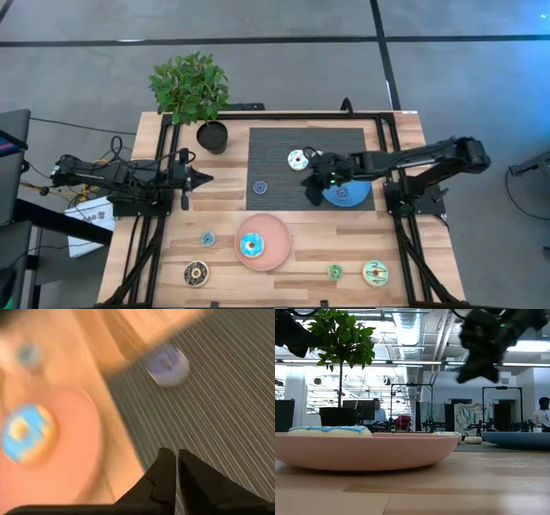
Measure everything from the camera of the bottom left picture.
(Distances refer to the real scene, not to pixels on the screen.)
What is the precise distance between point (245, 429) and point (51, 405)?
267 mm

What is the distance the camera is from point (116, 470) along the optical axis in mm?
267

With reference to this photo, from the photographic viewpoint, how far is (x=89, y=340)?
37.9 centimetres

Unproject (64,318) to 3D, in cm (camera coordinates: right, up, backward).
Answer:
(-13.6, 17.4, -43.2)

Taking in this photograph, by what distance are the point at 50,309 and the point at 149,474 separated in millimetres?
482

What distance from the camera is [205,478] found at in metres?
0.071

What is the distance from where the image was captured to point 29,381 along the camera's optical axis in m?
0.399

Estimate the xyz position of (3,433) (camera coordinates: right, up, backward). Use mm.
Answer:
(-186, -31, -320)

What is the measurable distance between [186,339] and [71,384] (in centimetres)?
18.7

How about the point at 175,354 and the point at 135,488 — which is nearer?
the point at 135,488

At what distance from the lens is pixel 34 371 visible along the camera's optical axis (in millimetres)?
405

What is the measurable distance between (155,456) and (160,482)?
0.186m

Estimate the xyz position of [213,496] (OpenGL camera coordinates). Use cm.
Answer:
(2.1, -2.4, -6.0)

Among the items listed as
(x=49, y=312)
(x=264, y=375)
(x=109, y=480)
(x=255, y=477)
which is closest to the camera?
(x=255, y=477)

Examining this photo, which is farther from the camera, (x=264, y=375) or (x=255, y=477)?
(x=264, y=375)

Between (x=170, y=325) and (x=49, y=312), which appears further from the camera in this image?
(x=49, y=312)

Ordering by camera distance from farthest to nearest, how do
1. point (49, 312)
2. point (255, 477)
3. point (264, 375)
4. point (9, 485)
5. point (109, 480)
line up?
point (49, 312) > point (9, 485) > point (109, 480) > point (264, 375) > point (255, 477)

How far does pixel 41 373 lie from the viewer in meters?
0.396

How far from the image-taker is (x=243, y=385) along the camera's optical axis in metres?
0.242

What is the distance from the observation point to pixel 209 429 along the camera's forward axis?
0.239 metres

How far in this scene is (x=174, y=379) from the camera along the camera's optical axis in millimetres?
267

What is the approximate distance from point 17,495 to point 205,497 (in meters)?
0.311

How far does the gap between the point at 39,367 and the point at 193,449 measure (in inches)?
12.15
